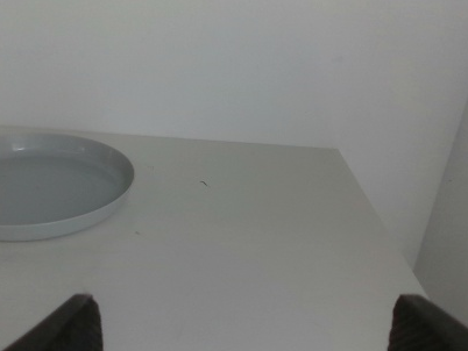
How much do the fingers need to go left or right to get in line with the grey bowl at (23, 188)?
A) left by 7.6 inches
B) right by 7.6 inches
A

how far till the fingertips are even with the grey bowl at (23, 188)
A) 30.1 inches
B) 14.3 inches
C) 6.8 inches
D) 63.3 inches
B

